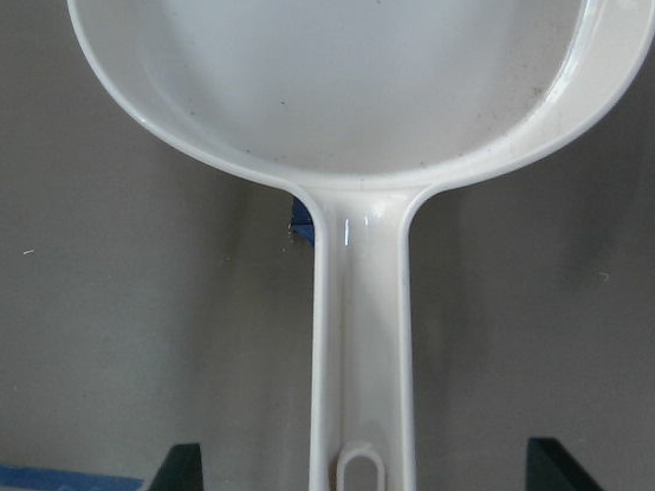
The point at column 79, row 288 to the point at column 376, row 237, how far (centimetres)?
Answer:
13.8 cm
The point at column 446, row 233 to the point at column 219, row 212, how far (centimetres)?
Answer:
9.8 cm
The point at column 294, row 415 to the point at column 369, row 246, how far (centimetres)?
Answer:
9.7 cm
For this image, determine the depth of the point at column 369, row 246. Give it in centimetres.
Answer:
17.6 cm
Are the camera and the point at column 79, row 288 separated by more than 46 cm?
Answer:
no
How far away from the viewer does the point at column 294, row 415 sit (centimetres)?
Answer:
23.4 cm
